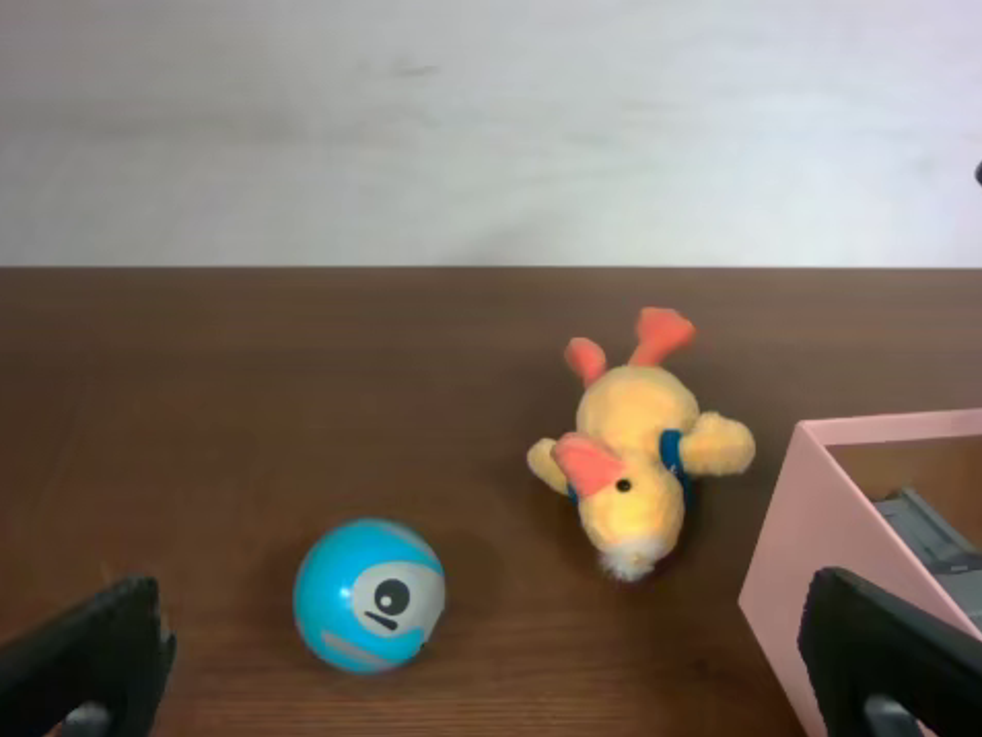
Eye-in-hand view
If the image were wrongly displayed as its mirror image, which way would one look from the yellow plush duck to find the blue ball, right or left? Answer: Right
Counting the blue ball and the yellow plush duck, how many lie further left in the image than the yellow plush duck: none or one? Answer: One
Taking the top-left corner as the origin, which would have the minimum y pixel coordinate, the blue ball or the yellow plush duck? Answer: The yellow plush duck
